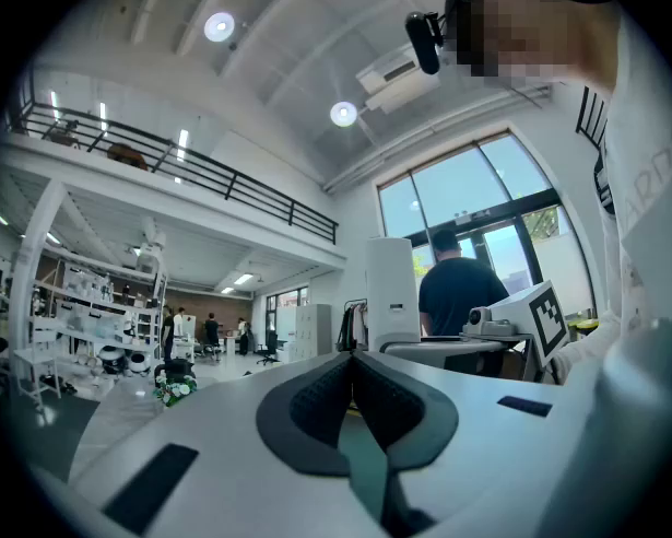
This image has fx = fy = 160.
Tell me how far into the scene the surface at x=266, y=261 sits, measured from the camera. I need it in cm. 401.8 cm.
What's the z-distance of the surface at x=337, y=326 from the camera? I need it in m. 3.887 m.
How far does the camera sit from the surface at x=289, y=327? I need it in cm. 530.2 cm.
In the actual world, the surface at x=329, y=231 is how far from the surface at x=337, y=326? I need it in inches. 97.9 in.
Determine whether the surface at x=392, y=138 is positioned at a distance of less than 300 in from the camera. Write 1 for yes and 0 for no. 1
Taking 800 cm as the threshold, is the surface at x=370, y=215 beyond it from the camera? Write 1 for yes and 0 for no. 0
